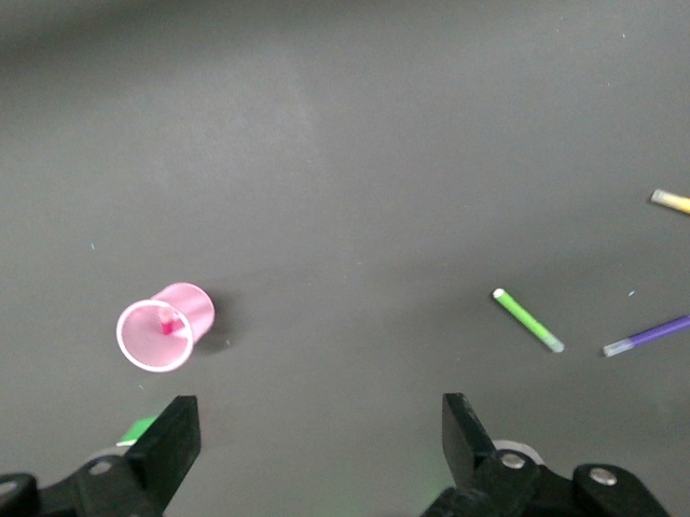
What's the span of the pink cup along its longest direction (mm)? Leave out the unit.
122
Jaw opening for the pink cup (mm)? Leave out the unit.
85
I want to know how far the pink cup at (162, 327) is from the green marker at (501, 296). Use mm. Leave out the unit.
464
